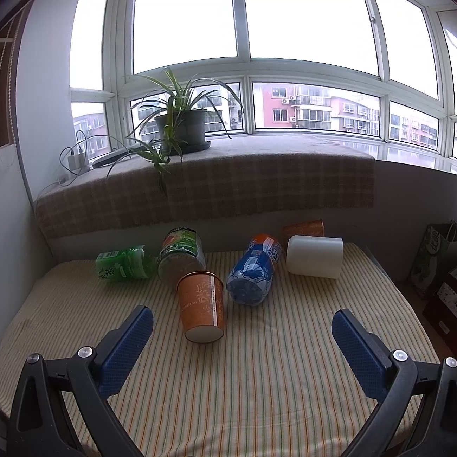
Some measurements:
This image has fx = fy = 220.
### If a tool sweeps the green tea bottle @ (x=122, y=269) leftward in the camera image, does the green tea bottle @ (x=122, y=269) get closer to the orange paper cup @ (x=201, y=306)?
no

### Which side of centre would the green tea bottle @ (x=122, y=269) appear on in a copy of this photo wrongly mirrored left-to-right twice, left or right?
left

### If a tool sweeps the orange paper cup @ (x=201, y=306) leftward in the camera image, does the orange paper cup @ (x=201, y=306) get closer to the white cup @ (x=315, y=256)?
no

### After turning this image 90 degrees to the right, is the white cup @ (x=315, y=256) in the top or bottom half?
bottom

